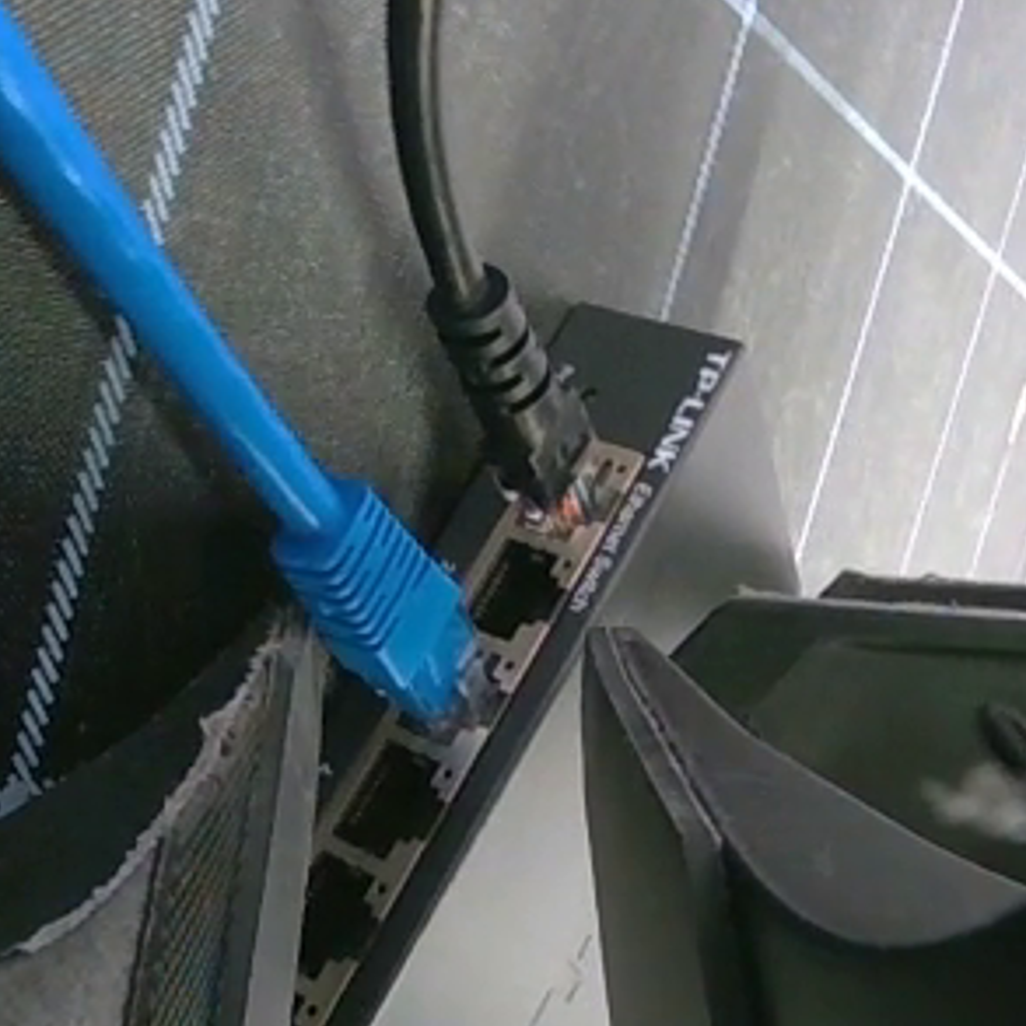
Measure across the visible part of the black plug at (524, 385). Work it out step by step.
Real span ≈ 1.1 cm
Endpoints: (476, 410), (561, 367)
Span in pixels = √((561 − 476)² + (410 − 367)²) = 95 px
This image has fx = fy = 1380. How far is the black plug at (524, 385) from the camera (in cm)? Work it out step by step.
Distance = focal length × real span ÷ span in pixels = 1380 × 1.1 ÷ 95 = 16.0 cm
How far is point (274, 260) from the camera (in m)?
0.134
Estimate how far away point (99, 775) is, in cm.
10.2
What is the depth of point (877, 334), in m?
0.305
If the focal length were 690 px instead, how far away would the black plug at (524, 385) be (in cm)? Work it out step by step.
Distance = focal length × real span ÷ span in pixels = 690 × 1.1 ÷ 95 = 8.0 cm
